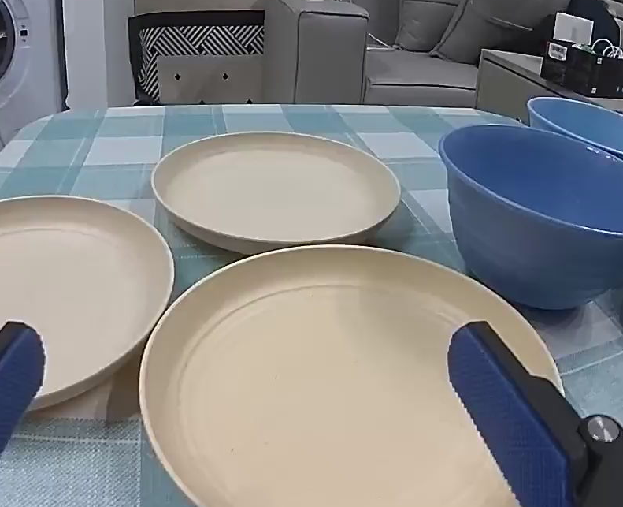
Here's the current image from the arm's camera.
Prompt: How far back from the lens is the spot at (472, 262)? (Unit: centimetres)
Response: 29.7

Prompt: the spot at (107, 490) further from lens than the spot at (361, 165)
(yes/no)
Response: No

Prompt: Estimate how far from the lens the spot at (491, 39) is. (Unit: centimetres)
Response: 138.7

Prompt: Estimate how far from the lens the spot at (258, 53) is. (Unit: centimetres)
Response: 179.6

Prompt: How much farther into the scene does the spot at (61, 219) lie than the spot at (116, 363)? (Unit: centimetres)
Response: 11.2

